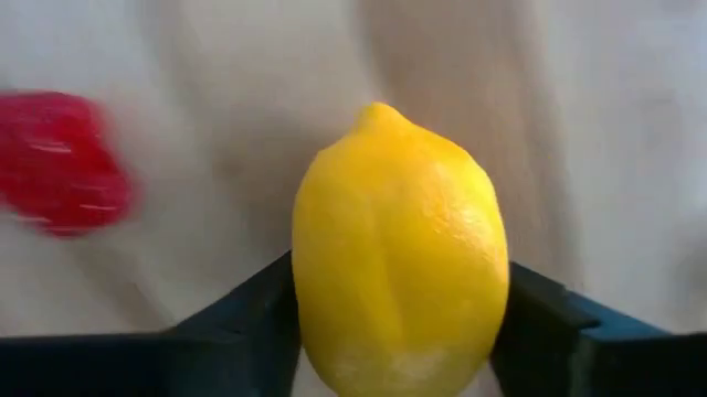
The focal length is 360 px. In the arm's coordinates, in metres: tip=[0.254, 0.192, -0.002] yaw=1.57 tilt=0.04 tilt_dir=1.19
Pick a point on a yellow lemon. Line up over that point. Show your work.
Yellow lemon: pixel (400, 254)
Where the gripper would land: (394, 260)
Error right in the picture ≈ -0.004 m
Error up in the picture ≈ 0.022 m
Picture right, in the arm's axes = (cos(yaw), sin(yaw)) = (cos(1.57), sin(1.57)) = (0.001, 1.000)
Picture up, in the arm's axes = (-sin(yaw), cos(yaw)) = (-1.000, 0.001)
Move = error right × picture right + error up × picture up = -0.004 × (0.001, 1.000) + 0.022 × (-1.000, 0.001) = (-0.022, -0.004) m
Target = tip + move = (0.254, 0.192) + (-0.022, -0.004) = (0.232, 0.188) m
Distance to move = √((-0.022)² + (-0.004)²) = 0.022 m
Lined up before the move (within 0.02 m)? 0.022 ≥ 0.02, so no
